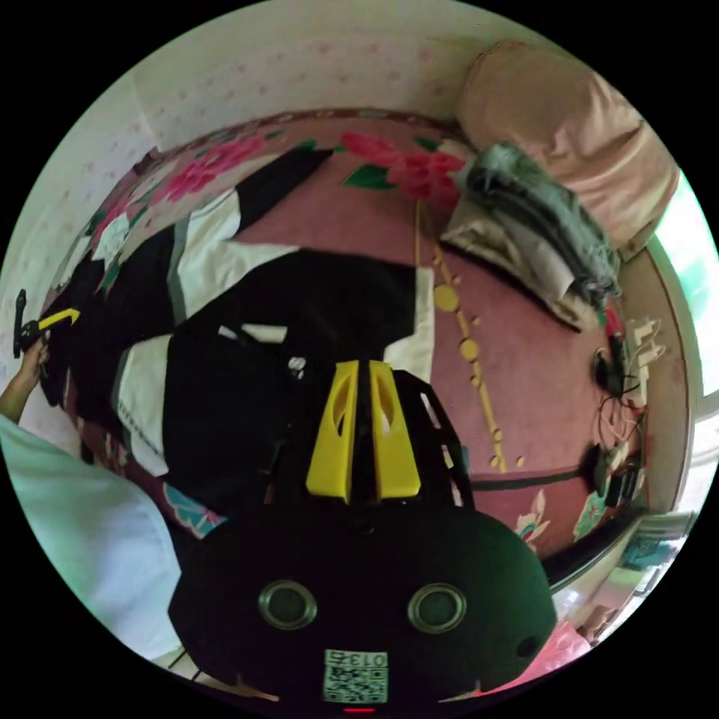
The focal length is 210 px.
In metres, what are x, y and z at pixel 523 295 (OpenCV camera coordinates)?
(0.353, -0.153, 0.363)

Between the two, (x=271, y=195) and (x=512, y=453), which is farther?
(x=271, y=195)

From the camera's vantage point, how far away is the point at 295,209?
16.33 inches

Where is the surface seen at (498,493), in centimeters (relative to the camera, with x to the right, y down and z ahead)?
(23.3, 21.7, 27.3)

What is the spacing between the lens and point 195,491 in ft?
0.730

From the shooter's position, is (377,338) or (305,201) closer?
(377,338)

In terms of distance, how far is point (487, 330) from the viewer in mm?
339

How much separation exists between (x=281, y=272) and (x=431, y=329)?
0.261 m

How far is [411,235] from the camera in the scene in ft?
1.300

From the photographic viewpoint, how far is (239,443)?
25.1cm

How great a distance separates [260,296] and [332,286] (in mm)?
120

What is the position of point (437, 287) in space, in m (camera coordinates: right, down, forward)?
(0.142, -0.144, 0.359)

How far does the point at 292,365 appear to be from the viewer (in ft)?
0.944

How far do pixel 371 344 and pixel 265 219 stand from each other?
1.367 ft

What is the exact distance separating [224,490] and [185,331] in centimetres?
27.6

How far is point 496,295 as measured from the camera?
0.359 m

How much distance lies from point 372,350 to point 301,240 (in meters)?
0.291

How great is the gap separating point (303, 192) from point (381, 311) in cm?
43.8

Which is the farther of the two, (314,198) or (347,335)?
(314,198)

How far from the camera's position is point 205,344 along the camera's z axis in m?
0.286

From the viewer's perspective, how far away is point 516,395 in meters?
0.311
